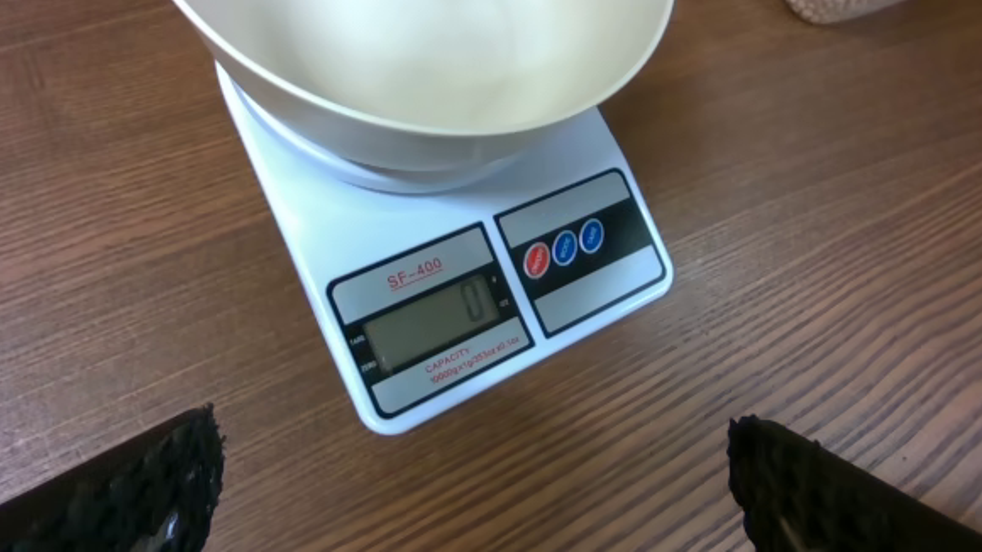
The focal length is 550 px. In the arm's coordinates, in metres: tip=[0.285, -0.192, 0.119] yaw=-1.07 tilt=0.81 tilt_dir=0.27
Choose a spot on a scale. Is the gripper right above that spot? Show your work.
Scale: at (452, 324)
Where the gripper would land: (409, 436)
Gap right in the picture ≈ 0.014 m
Gap up in the picture ≈ 0.042 m
Picture right, in the arm's axes = (cos(yaw), sin(yaw)) = (cos(-1.07), sin(-1.07)) = (0.480, -0.877)
Picture up, in the arm's axes = (-sin(yaw), cos(yaw)) = (0.877, 0.480)
Move = gap right · picture right + gap up · picture up = 0.014 · (0.480, -0.877) + 0.042 · (0.877, 0.480) = (0.044, 0.008) m
Goal = tip + move = (0.285, -0.192) + (0.044, 0.008) = (0.329, -0.184) m
Distance to move = √(0.044² + 0.008²) = 0.045 m
Lined up (within 0.02 m)? 0.045 ≥ 0.02, so no
